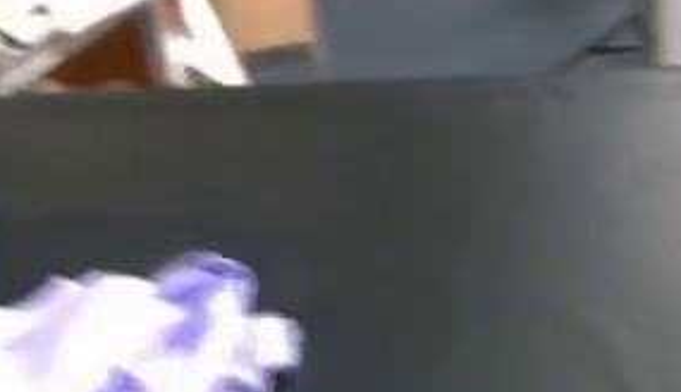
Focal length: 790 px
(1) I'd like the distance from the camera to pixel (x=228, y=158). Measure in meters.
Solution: Roughly 0.473m.
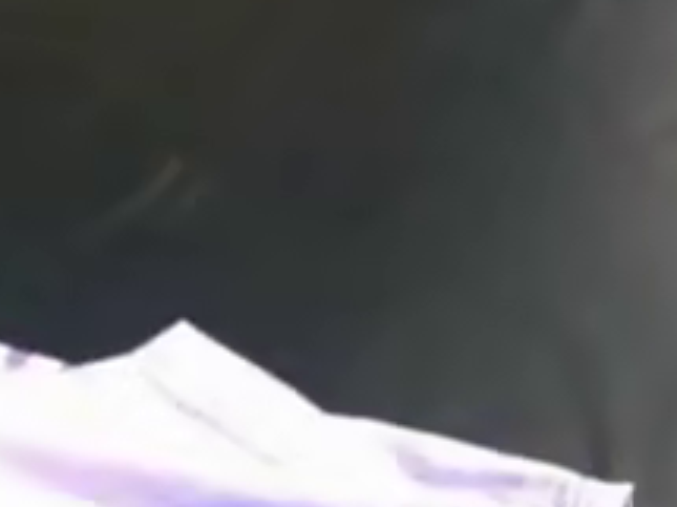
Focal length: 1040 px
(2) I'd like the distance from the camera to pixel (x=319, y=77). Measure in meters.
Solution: Roughly 0.503m.
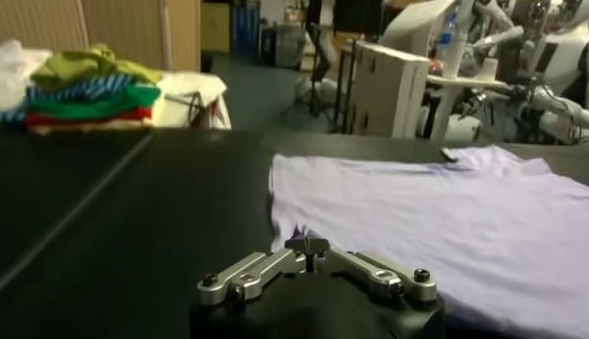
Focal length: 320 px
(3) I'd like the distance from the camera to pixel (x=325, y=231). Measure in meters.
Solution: Roughly 0.378m.
